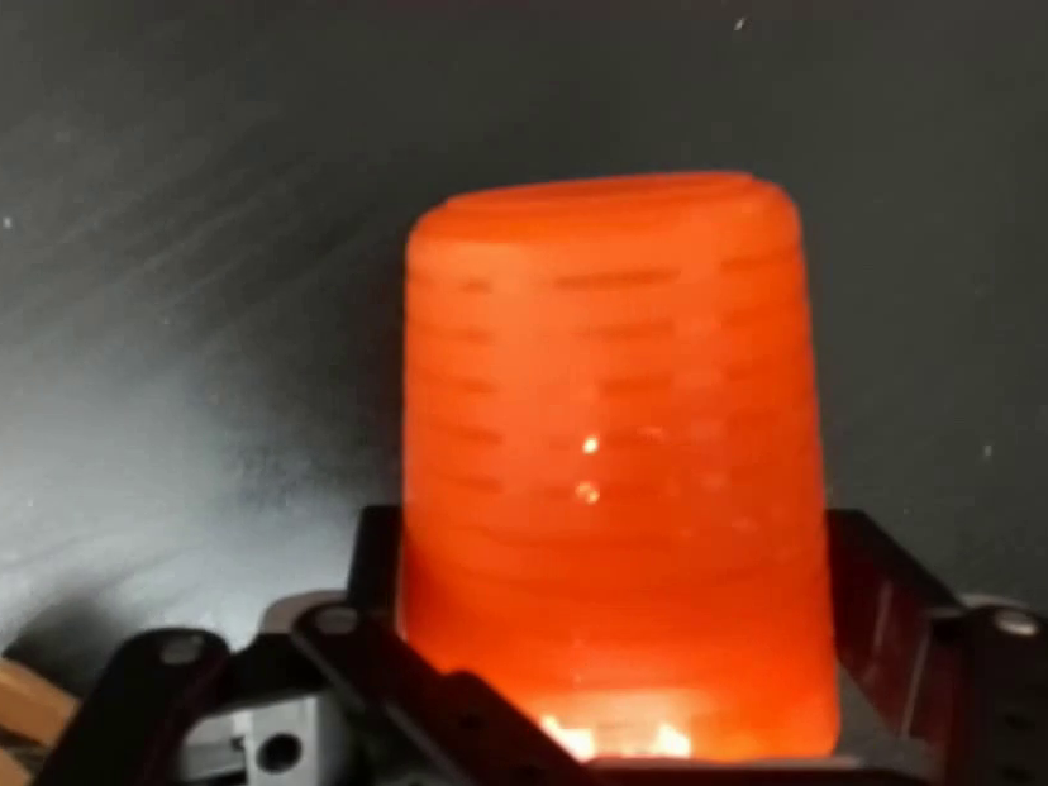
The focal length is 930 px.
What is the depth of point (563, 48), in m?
0.18
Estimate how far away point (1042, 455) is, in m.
0.22
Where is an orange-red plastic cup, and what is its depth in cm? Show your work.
Position in the image: (615, 584)
Endpoints: (403, 484), (819, 459)
Span in the image = √((819 − 403)² + (484 − 459)²) = 417 px
True span ≈ 6.1 cm
Depth = focal length × true span / span in the image = 930 × 6.1 / 417 = 13.6 cm
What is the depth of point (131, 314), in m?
0.18
